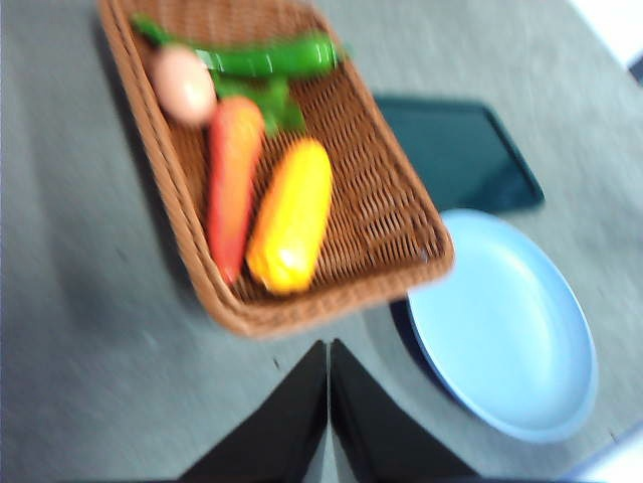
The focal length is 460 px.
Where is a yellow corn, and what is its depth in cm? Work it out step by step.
Location: (289, 215)
Endpoints: (260, 205), (327, 226)
Span in the image = sqrt((327 - 260)**2 + (226 - 205)**2) = 70 px
True span ~ 5.0 cm
Depth = focal length * true span / span in the image = 460 * 5.0 / 70 = 32.9 cm
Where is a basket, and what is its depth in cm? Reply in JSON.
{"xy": [397, 226], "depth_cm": 36.8}
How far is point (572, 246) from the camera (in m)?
0.539
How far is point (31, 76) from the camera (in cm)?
33.9
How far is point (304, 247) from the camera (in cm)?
29.7
